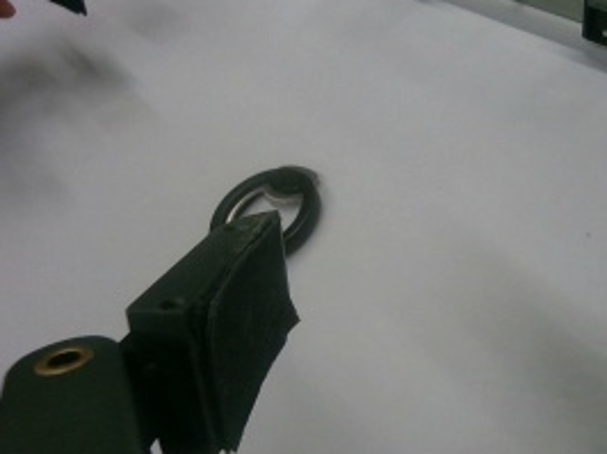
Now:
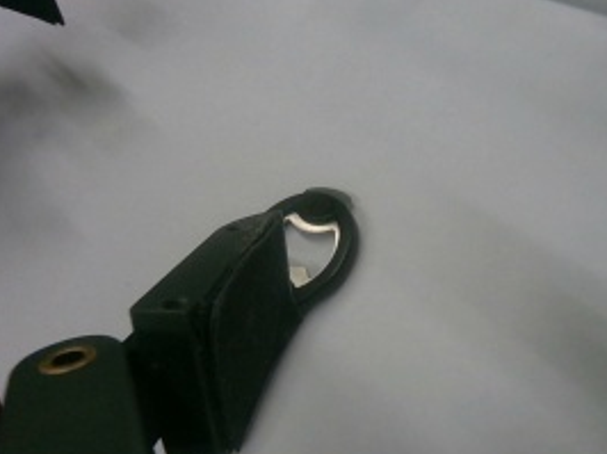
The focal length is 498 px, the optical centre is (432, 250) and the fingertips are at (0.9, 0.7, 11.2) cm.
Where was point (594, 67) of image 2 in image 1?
[537, 81]
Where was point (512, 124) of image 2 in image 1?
[464, 124]
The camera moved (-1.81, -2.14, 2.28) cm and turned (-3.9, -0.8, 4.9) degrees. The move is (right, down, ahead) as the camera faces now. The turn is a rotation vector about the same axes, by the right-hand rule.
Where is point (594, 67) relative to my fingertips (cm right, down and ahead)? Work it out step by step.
Match in image 1: (537, 81)
Lens distortion: small
Without the rotation = (537, 81) rotated by (3.9, 0.8, -4.9) degrees = (530, 33)
Parallax in x = 530 − 594 = -64 px
Pixels from centre = 530 − 432 = 98 px
Depth = (focal length × move right − pixels from centre × move ahead) ÷ parallax = (498 × (-1.81) − 98 × 2.28) ÷ (-64) = (-901.38 − 223.44) ÷ (-64) = -1124.82 ÷ (-64) = 17.6 cm
Right of the camera = (x − centre x) × depth ÷ focal length = (594 − 432) × 17.6 ÷ 498 = 5.7 cm
Down from the camera = (y − centre y) × depth ÷ focal length = (67 − 250) × 17.6 ÷ 498 = -6.5 cm
From the fingertips = (right, down, depth) − fingertips = (5.7, -6.5, 17.6) − (0.9, 0.7, 11.2) = (4.8, -7.2, 6.4) cm
Would closing now pinch that exact spot? no
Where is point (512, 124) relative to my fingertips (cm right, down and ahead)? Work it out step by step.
Match in image 1: (464, 124)
Lens distortion: small
Without the rotation = (464, 124) rotated by (3.9, 0.8, -4.9) degrees = (459, 85)
Parallax in x = 459 − 512 = -53 px
Pixels from centre = 459 − 432 = 27 px
Depth = (focal length × move right − pixels from centre × move ahead) ÷ parallax = (498 × (-1.81) − 27 × 2.28) ÷ (-53) = (-901.38 − 61.56) ÷ (-53) = -962.94 ÷ (-53) = 18.2 cm
Right of the camera = (x − centre x) × depth ÷ focal length = (512 − 432) × 18.2 ÷ 498 = 2.9 cm
Down from the camera = (y − centre y) × depth ÷ focal length = (124 − 250) × 18.2 ÷ 498 = -4.6 cm
From the fingertips = (right, down, depth) − fingertips = (2.9, -4.6, 18.2) − (0.9, 0.7, 11.2) = (2.0, -5.3, 7.0) cm
Would closing now pinch that exact spot? no
